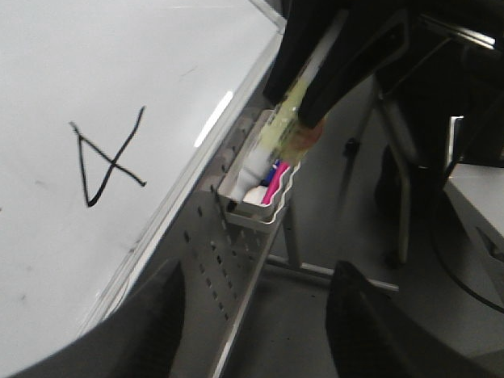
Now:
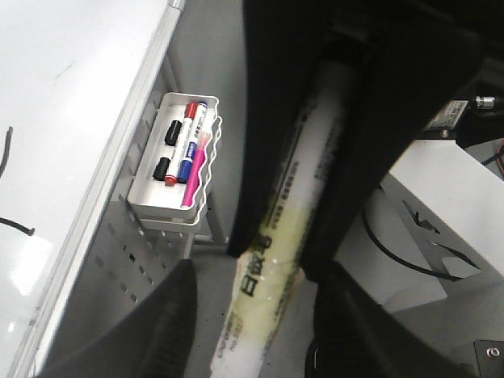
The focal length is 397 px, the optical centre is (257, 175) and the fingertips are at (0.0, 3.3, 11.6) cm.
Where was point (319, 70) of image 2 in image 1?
[335, 15]
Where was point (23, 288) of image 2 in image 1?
[130, 224]
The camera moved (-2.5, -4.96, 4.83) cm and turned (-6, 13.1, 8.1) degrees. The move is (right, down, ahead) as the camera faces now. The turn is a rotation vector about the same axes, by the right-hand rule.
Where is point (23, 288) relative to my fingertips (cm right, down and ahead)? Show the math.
Same point in image 1: (130, 224)
Lens distortion: small
With the camera's turn undone = (130, 224) rotated by (6, -13.1, -8.1) degrees = (29, 211)
Parallax in y = 211 - 288 = -77 px
Pixels from centre = 211 - 175 = 36 px
Depth = (focal length * move down - pixels from centre * move ahead) / parallax = (397 * (-4.96) - 36 * 4.83) / (-77) = (-1969.12 - 173.88) / (-77) = -2143 / (-77) = 27.8 cm
Right of the camera: about -16.2 cm
Down from the camera: about 7.8 cm
Offset = (right, down, depth) - fingertips = (-16.2, 7.8, 27.8) - (0.0, 3.3, 11.6) = (-16.2, 4.5, 16.2) cm
Would the fingertips close on that exact spot? no
